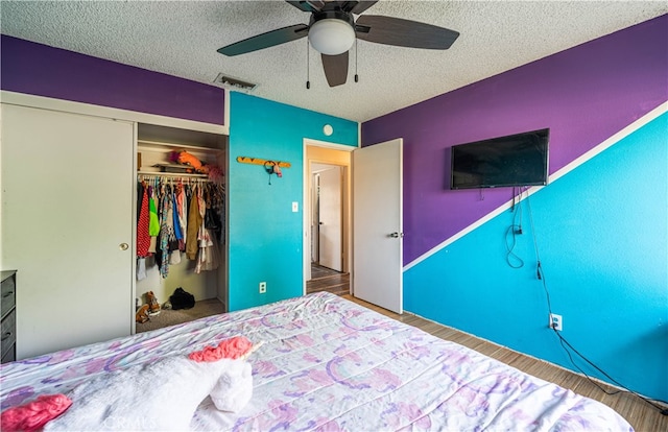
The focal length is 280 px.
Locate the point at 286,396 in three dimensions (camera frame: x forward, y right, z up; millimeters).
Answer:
(944, -161, -609)

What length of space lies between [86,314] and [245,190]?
63.3 inches

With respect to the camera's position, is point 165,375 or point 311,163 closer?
point 165,375

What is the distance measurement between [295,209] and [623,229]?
9.01 ft

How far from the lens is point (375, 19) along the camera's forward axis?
4.32ft

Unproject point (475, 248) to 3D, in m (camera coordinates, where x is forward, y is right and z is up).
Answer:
(2.59, 1.31, -0.30)

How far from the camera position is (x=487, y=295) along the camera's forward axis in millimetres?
2500

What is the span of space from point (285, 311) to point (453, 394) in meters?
1.03

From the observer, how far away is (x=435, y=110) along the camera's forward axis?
9.47ft

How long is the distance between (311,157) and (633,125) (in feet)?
11.7

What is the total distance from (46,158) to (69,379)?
1.79 meters

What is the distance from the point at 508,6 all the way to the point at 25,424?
8.46 ft

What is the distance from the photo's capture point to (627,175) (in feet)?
5.94

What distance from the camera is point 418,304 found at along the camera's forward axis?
312 centimetres

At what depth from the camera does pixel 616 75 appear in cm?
186

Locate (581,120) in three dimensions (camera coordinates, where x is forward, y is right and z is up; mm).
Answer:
(1993, 1768, 681)

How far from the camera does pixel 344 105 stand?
3164 millimetres

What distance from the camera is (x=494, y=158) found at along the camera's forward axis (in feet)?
7.89

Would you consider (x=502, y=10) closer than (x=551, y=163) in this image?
Yes

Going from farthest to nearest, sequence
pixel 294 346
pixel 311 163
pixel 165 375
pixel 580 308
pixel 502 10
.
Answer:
pixel 311 163
pixel 580 308
pixel 502 10
pixel 294 346
pixel 165 375

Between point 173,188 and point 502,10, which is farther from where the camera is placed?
point 173,188

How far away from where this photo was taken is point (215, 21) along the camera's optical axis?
1.76 metres

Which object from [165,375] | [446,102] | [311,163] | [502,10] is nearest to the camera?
[165,375]
